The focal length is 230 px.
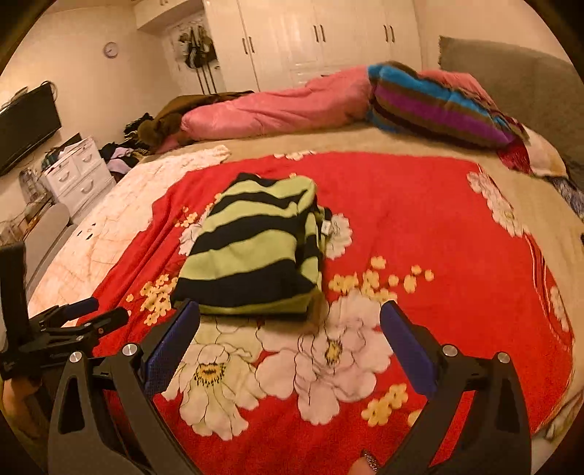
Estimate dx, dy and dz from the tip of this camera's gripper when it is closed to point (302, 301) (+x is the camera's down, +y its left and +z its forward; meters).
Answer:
(0.029, -0.012, 0.102)

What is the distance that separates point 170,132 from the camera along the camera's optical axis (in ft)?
3.212

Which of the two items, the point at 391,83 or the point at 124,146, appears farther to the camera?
the point at 124,146

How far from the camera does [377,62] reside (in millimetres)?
1822

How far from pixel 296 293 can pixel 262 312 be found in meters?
0.059

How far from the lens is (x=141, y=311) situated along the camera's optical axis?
288 mm

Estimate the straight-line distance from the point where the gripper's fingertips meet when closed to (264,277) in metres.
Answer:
0.105

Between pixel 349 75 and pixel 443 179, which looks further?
pixel 349 75

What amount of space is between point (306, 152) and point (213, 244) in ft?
1.268

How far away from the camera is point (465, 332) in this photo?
0.187 metres

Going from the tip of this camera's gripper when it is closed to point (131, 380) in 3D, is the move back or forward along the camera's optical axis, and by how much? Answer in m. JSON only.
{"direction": "back", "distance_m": 0.081}

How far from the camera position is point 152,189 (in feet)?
2.181

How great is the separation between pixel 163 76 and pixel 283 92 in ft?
9.563

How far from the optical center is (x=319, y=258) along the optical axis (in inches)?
10.11

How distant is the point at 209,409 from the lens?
182 mm

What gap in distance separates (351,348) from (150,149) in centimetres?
138.4

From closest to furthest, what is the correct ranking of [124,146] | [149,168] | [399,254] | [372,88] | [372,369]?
[372,369] < [399,254] < [372,88] < [149,168] < [124,146]

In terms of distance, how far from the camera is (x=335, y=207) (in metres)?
0.400

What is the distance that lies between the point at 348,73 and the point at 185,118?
81.6cm

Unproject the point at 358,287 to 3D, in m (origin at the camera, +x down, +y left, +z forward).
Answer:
(0.060, -0.088, 0.272)

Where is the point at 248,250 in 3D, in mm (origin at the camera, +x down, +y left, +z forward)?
(13, 49, 262)

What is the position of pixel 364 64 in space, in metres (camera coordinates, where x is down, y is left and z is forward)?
(-2.013, -0.854, 1.870)

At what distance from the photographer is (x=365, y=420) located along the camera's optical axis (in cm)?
15.0

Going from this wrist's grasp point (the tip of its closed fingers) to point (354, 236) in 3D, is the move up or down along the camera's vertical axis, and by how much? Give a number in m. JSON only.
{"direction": "up", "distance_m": 0.042}

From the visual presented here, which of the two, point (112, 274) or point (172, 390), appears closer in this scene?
point (172, 390)

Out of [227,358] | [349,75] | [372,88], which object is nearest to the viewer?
[227,358]

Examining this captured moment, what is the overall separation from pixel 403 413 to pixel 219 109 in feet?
3.841
